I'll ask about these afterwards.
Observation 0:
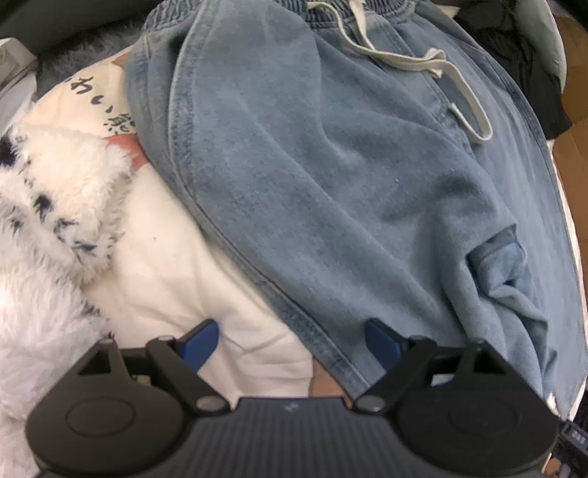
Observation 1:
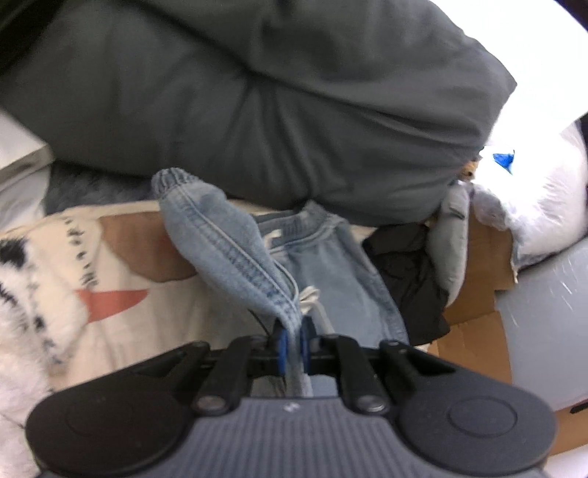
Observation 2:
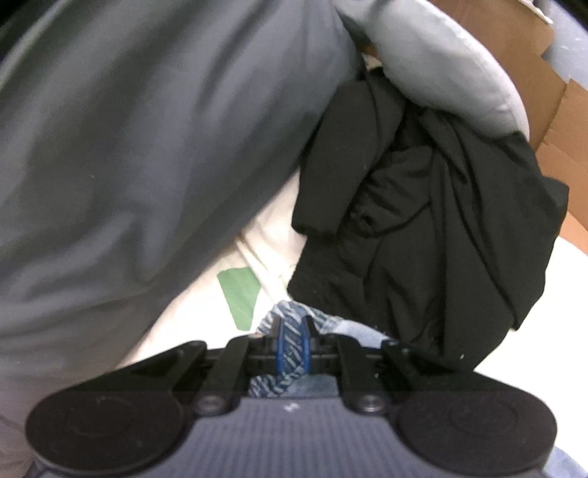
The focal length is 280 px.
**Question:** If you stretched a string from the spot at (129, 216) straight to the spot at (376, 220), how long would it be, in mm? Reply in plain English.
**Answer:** Straight-line distance, the spot at (129, 216) to the spot at (376, 220): 156 millimetres.

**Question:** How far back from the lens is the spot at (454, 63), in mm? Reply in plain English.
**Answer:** The picture puts the spot at (454, 63) at a depth of 123 millimetres.

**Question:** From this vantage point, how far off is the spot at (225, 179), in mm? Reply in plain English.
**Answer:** In camera coordinates, the spot at (225, 179) has a depth of 170 millimetres.

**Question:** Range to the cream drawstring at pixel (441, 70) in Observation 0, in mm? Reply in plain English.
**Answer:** The distance from the camera to the cream drawstring at pixel (441, 70) in Observation 0 is 196 millimetres.

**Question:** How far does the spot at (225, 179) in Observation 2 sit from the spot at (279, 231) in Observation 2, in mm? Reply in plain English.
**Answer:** Taking depth into account, the spot at (279, 231) in Observation 2 and the spot at (225, 179) in Observation 2 are 57 millimetres apart.

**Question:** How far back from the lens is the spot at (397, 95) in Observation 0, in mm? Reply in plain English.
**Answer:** Along the camera's viewing axis, the spot at (397, 95) in Observation 0 is 187 millimetres out.

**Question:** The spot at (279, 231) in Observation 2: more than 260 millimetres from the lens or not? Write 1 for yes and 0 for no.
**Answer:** 0

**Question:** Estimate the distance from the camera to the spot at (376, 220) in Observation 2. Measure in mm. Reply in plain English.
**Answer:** Looking through the camera, the spot at (376, 220) in Observation 2 is about 174 millimetres away.

